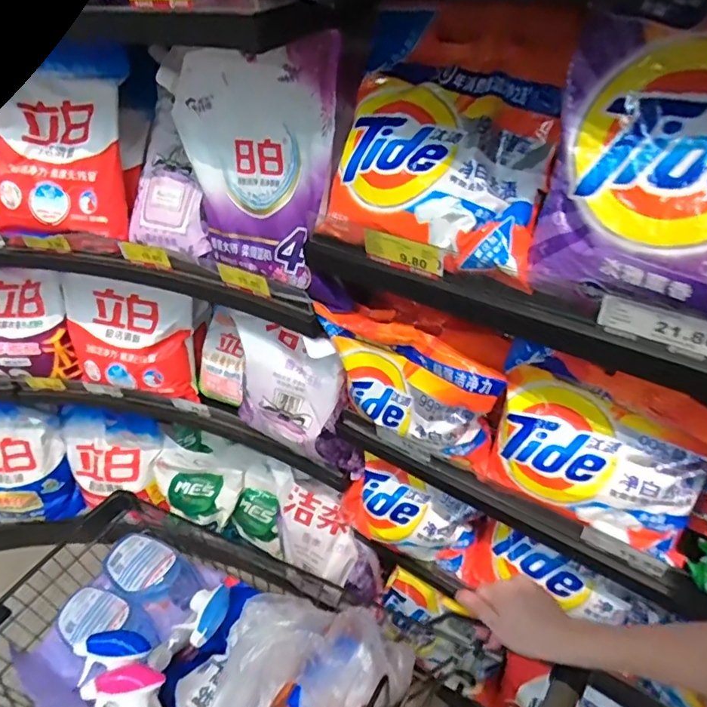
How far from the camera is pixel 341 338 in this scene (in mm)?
700

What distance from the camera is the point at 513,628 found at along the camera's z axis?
1.667 ft

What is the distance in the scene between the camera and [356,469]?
3.119ft

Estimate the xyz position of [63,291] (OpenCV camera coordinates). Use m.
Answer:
(-0.605, -0.129, 1.099)

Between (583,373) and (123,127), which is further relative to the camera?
(123,127)

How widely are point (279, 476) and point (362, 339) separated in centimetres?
59.9

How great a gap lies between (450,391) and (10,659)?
2.596ft

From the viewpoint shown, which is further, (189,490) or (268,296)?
(189,490)

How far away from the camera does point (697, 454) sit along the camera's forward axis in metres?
0.547

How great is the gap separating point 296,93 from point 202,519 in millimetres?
1136

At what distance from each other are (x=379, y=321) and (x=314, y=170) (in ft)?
0.646

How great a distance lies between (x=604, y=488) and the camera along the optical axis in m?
0.584

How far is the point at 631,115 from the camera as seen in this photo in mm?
387

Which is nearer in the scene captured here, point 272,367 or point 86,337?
point 272,367

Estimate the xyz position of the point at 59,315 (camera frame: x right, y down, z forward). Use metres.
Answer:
(-0.621, -0.081, 1.113)

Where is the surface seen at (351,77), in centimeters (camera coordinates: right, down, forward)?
(-0.2, -31.2, 59.7)

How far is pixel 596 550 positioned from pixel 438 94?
55.7 centimetres

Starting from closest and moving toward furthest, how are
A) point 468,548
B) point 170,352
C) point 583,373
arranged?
point 583,373
point 468,548
point 170,352

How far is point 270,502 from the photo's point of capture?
52.41 inches

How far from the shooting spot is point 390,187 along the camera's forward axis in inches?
21.28

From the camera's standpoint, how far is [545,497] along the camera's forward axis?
632 millimetres

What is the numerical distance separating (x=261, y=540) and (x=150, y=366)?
551 mm

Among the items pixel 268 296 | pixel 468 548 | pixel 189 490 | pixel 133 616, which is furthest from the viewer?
pixel 189 490
